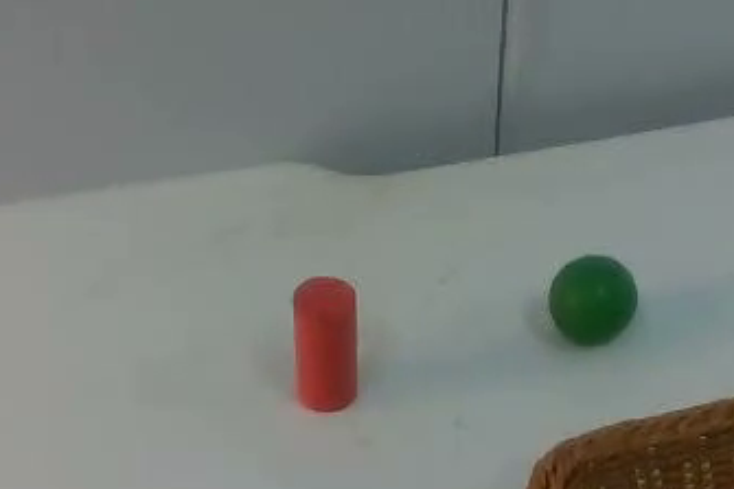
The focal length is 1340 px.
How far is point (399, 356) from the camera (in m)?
0.683
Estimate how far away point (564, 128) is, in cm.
86.7
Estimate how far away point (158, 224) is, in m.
0.768
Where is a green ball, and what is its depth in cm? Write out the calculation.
Position in the image: (592, 297)
Endpoints: (560, 331), (624, 267)
Apparent size = √((624 - 560)² + (331 - 267)²) = 91 px
True size ≈ 4.5 cm
Distance = focal length · true size / apparent size = 1340 · 4.5 / 91 = 66.3 cm
